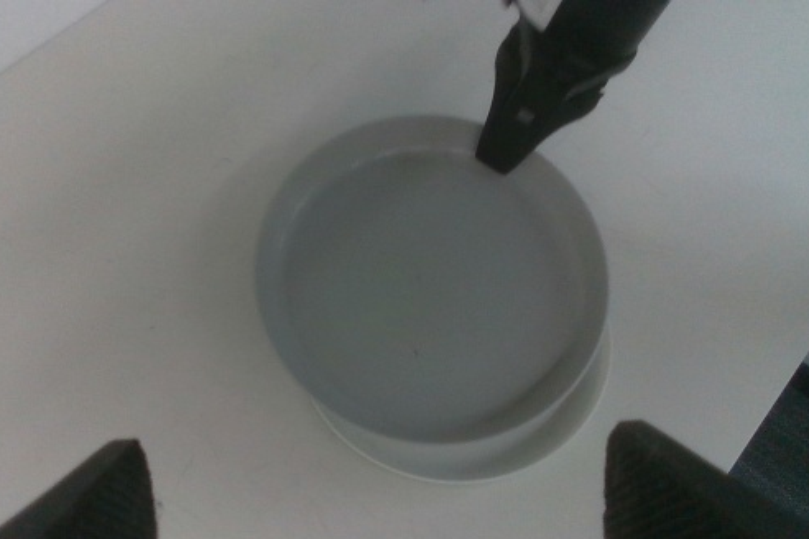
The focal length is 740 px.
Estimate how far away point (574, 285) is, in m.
0.465
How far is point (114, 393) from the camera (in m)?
0.462
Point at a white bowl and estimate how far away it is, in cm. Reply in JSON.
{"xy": [492, 469], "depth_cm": 41.7}
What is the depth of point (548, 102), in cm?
35.6
